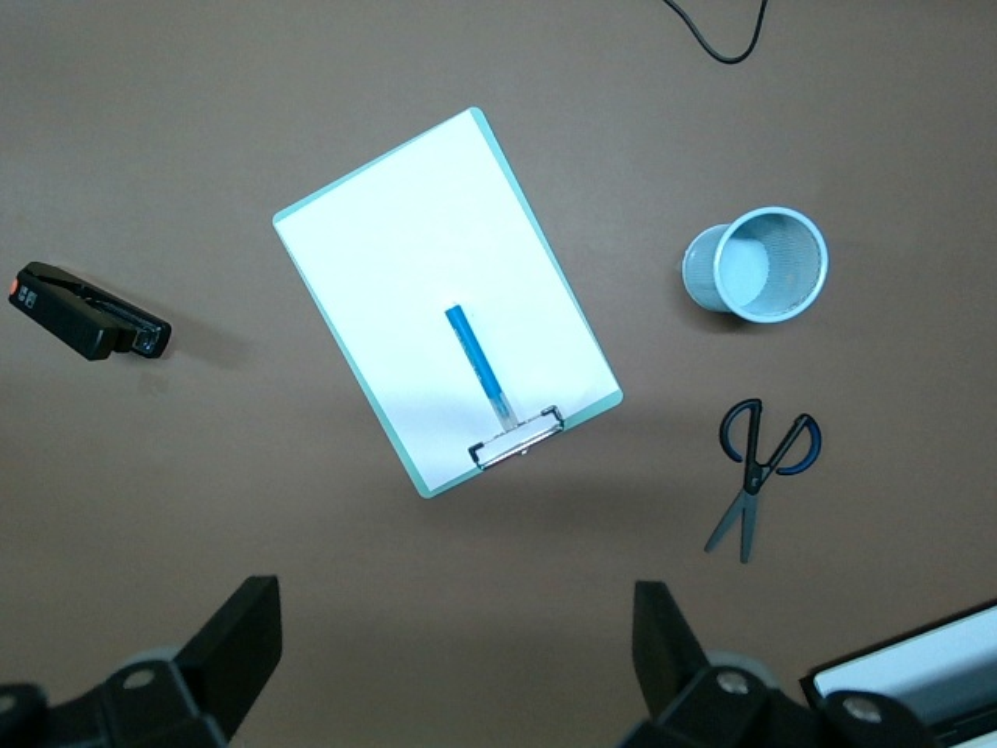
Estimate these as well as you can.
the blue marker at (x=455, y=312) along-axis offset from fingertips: 41.0 cm
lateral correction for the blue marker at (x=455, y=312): left
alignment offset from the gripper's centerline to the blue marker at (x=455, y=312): 2.8 cm left, then 7.3 cm up
